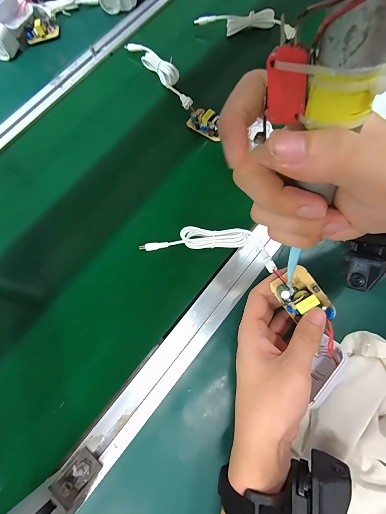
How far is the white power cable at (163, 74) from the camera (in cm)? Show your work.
Edges: (128, 43), (191, 107)
Actual size: about 14.8 cm
Apparent size = sqrt((191 - 128)^2 + (107 - 43)^2) = 90 px
Focal length: about 260 px
Distance = focal length * actual size / apparent size = 260 * 14.8 / 90 = 42.8 cm
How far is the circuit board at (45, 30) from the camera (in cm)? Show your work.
Edges: (25, 31), (60, 31)
Actual size: about 6.5 cm
Apparent size = 60 - 25 = 35 px
Distance = focal length * actual size / apparent size = 260 * 6.5 / 35 = 48.3 cm
